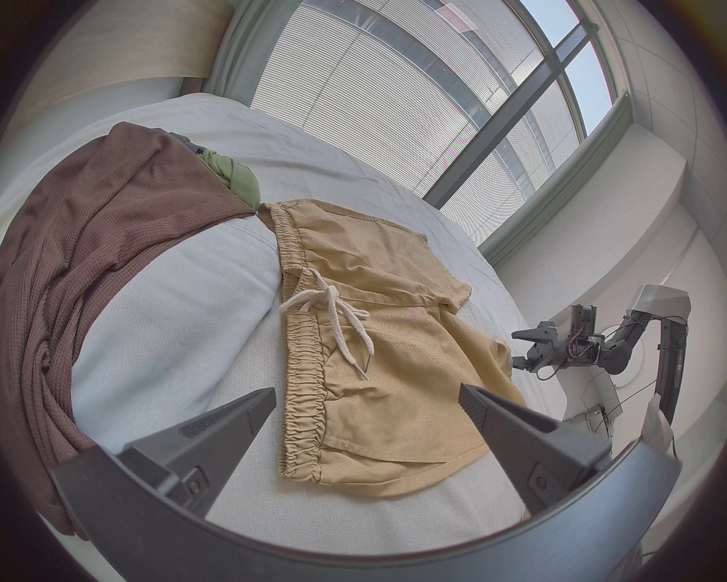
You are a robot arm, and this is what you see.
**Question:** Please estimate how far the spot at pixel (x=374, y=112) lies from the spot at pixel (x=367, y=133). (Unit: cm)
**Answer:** 12.7 cm

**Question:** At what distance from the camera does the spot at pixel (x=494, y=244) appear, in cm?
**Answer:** 156.5 cm

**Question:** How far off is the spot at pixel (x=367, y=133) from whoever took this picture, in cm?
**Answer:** 96.0 cm

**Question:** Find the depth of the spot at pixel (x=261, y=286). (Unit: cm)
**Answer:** 17.3 cm

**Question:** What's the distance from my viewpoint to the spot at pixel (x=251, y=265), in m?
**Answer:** 0.168 m

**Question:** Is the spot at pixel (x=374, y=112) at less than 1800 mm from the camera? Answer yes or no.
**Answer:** Yes

